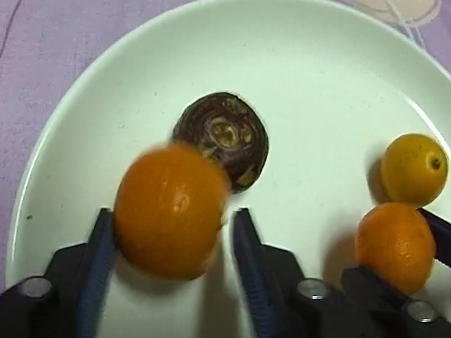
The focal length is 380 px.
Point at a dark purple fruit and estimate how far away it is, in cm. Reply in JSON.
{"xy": [227, 138], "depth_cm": 14.2}
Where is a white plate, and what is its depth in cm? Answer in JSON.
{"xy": [325, 53], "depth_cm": 18.6}
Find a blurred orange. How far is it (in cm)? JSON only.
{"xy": [169, 211], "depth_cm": 10.3}
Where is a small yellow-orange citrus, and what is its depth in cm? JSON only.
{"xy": [413, 169], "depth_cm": 13.8}
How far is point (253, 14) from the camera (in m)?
0.174
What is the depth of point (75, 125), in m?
0.132
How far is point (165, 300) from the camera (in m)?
0.130
